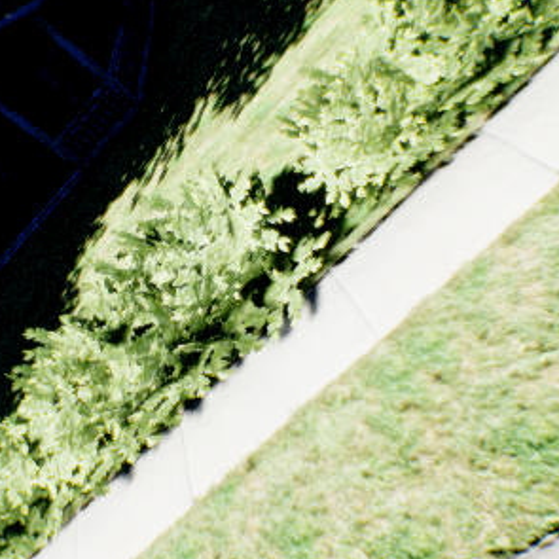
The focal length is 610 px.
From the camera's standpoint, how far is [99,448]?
6.57m

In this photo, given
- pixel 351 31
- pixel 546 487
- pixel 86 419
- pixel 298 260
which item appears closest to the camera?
pixel 546 487

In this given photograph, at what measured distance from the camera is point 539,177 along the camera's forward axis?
15.7 feet

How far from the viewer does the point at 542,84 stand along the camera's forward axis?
5.33 metres

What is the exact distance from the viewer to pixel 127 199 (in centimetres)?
1232

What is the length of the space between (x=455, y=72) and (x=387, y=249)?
1.58m

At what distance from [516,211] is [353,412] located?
1917 mm

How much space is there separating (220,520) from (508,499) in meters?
2.43

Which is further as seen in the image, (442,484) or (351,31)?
(351,31)

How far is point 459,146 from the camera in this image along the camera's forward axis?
563 centimetres

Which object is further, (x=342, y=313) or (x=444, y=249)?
(x=342, y=313)

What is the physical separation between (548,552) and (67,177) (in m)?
17.1

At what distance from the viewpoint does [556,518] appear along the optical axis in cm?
339

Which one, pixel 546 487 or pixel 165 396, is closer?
pixel 546 487

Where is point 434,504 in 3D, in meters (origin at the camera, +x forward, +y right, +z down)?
(3.88, 0.92, 1.38)

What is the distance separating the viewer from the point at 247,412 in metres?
5.62

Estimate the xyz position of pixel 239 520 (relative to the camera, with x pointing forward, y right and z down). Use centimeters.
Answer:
(492, -36, 195)

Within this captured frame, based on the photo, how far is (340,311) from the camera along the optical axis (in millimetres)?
5505

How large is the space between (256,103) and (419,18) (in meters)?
4.87

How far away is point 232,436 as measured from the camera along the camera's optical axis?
558 centimetres

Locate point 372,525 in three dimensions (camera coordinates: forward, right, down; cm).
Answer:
(408, 57, 161)

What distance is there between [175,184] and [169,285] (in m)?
4.71

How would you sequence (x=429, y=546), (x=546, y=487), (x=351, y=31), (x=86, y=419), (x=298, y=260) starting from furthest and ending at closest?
(x=351, y=31)
(x=86, y=419)
(x=298, y=260)
(x=429, y=546)
(x=546, y=487)
